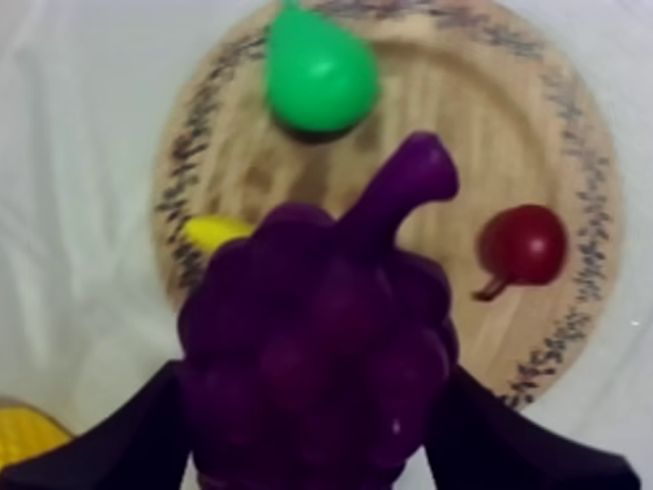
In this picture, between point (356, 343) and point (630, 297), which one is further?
point (630, 297)

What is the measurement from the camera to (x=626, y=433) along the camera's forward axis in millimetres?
317

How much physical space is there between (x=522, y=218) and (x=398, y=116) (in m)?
0.108

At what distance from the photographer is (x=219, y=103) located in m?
0.344

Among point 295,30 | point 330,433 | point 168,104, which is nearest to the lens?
point 330,433

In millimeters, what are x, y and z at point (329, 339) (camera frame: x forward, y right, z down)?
(100, 1, 19)

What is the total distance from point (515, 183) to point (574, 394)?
0.158 metres

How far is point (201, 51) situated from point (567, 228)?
11.51 inches

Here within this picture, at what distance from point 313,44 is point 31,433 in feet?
1.229

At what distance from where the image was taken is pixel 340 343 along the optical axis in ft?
0.329

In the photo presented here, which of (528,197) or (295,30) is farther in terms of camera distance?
(528,197)

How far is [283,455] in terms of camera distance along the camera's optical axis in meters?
0.102

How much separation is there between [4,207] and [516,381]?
0.452 metres

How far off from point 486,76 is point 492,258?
0.123m

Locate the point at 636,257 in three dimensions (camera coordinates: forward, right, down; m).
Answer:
(0.310, 0.221, 0.008)

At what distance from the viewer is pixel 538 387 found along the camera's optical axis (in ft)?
1.063

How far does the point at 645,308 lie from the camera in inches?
12.21

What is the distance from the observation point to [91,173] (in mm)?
375

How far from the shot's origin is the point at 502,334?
1.080 feet

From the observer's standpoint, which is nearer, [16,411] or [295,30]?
[295,30]

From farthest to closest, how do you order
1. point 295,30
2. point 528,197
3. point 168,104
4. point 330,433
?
1. point 168,104
2. point 528,197
3. point 295,30
4. point 330,433

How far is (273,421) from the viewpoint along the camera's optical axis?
10.0 centimetres

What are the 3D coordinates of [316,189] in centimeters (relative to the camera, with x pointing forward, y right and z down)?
(34.4, -0.7, -3.8)
